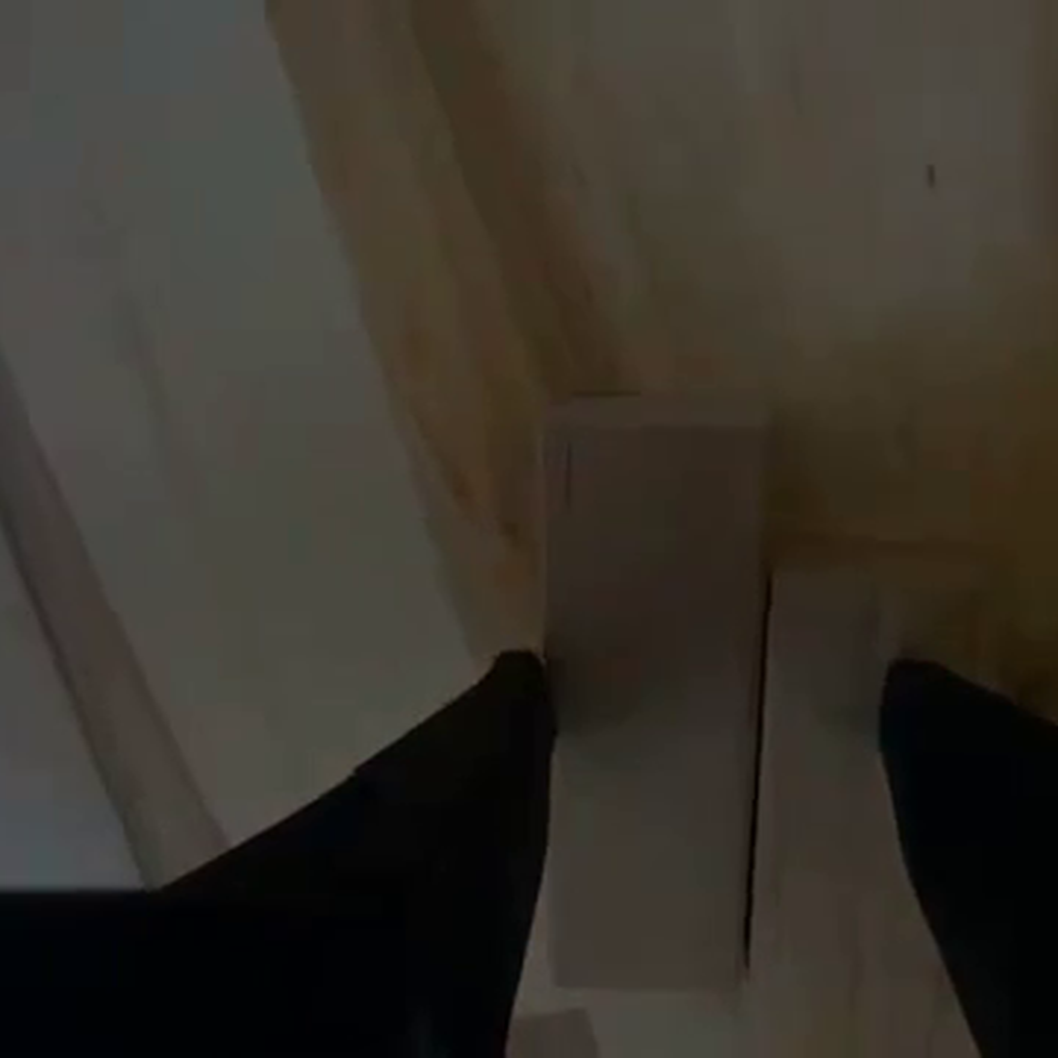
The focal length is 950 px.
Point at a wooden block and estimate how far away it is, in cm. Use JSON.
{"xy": [656, 459], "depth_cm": 9.8}
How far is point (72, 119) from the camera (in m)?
0.094
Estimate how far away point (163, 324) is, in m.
0.101
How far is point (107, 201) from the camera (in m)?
0.097
